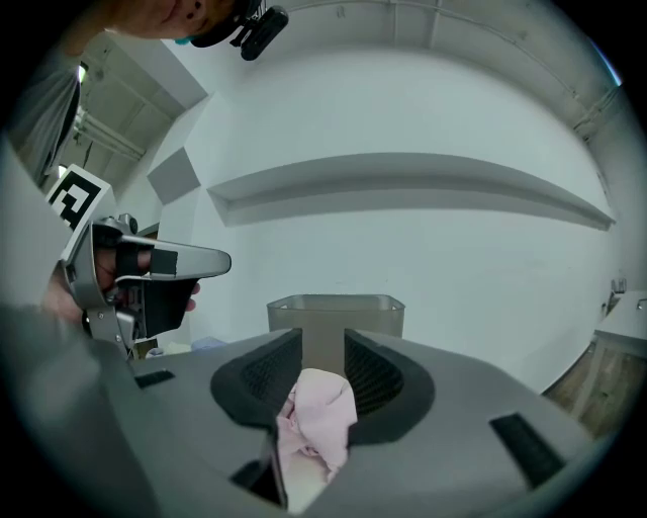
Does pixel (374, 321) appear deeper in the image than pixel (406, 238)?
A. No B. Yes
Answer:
A. No
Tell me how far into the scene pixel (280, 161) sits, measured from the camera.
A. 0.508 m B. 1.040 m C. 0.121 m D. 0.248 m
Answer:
A. 0.508 m
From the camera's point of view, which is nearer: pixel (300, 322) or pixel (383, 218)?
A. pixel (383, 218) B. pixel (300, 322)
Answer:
B. pixel (300, 322)
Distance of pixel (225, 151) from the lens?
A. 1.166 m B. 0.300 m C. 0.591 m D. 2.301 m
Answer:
C. 0.591 m
